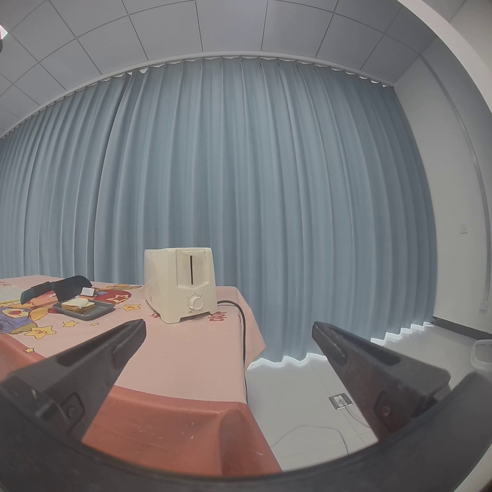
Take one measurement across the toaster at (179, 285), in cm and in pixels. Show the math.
Real size ≈ 15.1 cm
Endpoints: (177, 247), (182, 318)
Apparent size = √((182 − 177)² + (318 − 247)²) = 71 px
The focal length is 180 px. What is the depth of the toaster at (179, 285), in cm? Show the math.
Distance from the camera = focal length × real size ÷ apparent size = 180 × 15.1 ÷ 71 = 38.3 cm
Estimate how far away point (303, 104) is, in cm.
130.7
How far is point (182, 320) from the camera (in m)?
0.37
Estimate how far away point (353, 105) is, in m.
1.29
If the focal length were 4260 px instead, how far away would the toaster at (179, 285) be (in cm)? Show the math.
Distance from the camera = focal length × real size ÷ apparent size = 4260 × 15.1 ÷ 71 = 906.0 cm
